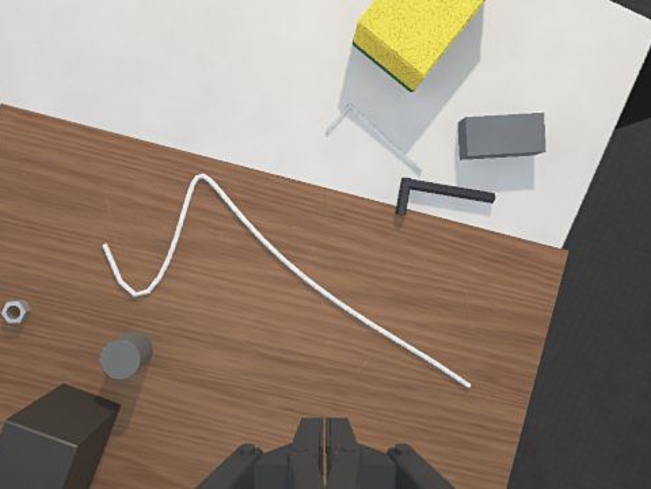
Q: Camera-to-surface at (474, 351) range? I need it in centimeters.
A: It's roughly 40 cm from the lens.
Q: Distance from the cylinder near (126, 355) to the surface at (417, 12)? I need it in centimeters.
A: About 33 cm.
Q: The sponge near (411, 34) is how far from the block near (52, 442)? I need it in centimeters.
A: 37 cm or so.
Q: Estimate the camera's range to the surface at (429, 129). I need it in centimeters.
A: Roughly 39 cm.
